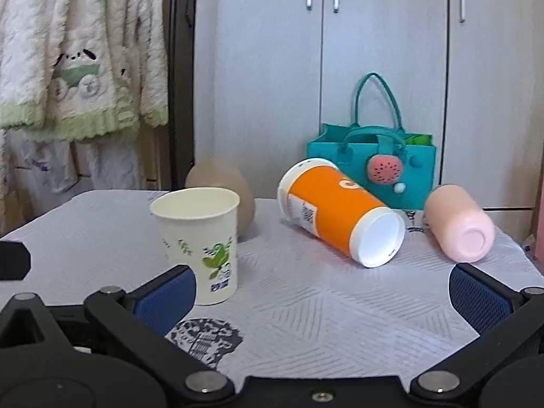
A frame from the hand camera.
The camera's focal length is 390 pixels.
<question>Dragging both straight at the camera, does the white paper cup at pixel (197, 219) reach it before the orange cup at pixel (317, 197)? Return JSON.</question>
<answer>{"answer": "yes"}</answer>
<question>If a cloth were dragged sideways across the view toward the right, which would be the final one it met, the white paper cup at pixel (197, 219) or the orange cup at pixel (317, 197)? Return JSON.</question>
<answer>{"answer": "the orange cup"}</answer>
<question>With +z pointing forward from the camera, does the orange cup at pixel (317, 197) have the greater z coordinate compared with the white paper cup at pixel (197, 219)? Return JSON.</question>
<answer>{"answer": "yes"}</answer>
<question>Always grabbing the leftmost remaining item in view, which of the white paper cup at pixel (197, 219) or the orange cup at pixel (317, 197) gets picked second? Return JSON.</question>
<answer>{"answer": "the orange cup"}</answer>
